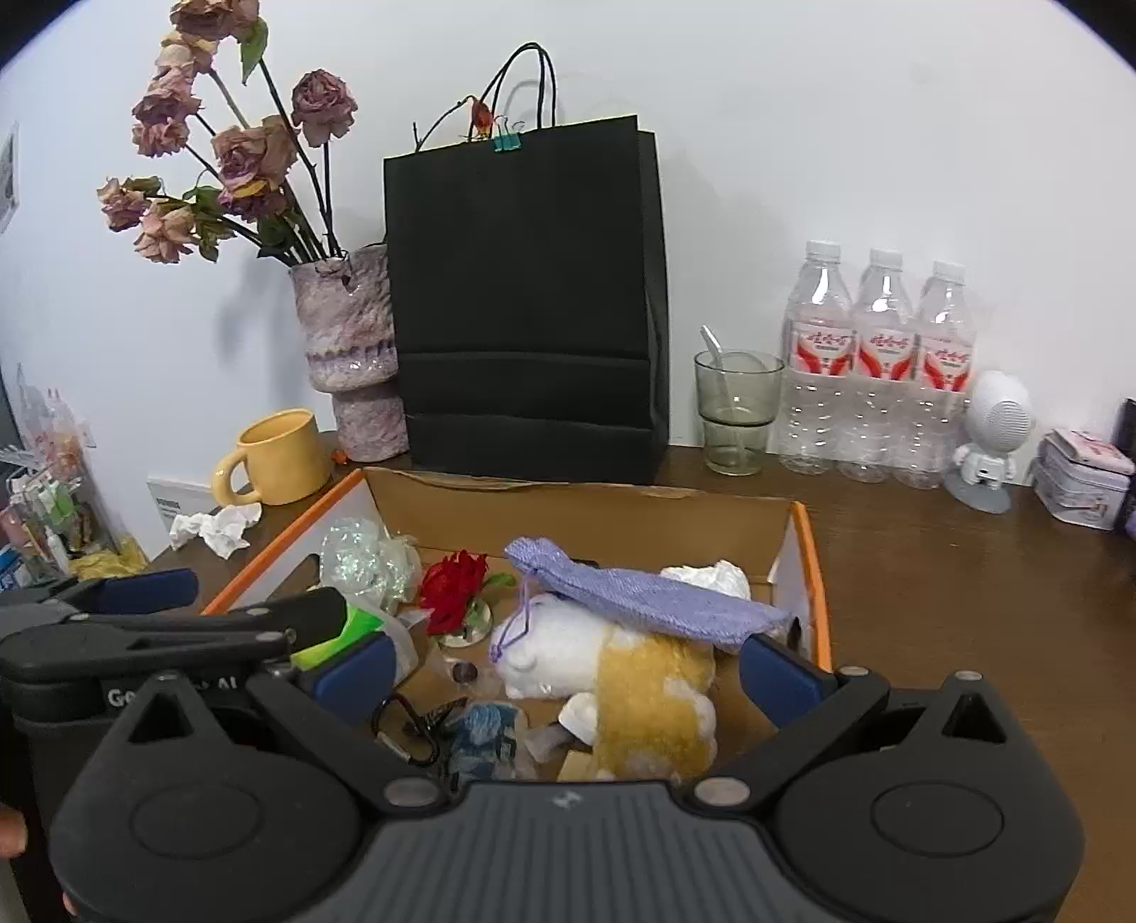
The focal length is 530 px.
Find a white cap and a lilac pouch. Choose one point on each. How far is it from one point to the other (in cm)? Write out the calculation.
White cap: at (578, 709), depth ≈ 25.8 cm
Lilac pouch: at (638, 596), depth ≈ 25.9 cm
Gap across the image ≈ 6.6 cm
Depth gap = 25.9 − 25.8 = 0.1 cm
Straight-line distance = √(gap across the image² + depth gap²) = √(6.6² + 0.1²) = 6.6 cm
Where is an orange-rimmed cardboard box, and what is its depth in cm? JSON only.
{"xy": [809, 539], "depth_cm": 27.9}
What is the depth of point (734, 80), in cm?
35.0
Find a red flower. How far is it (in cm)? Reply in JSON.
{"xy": [455, 588], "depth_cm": 31.3}
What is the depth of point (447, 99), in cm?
42.9
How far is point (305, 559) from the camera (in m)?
0.339
